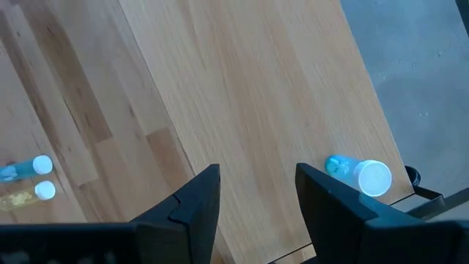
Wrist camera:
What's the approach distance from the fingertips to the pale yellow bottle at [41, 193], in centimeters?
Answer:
18.2 cm
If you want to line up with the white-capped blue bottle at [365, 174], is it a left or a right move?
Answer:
right
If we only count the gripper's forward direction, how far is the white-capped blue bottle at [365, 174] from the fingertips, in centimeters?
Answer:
5.6 cm
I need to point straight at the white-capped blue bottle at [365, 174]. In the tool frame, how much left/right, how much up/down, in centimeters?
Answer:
right 8.2 cm and down 3.5 cm
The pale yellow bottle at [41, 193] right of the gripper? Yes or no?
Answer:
no
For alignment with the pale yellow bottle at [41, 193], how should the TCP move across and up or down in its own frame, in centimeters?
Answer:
left 28.9 cm and down 14.1 cm
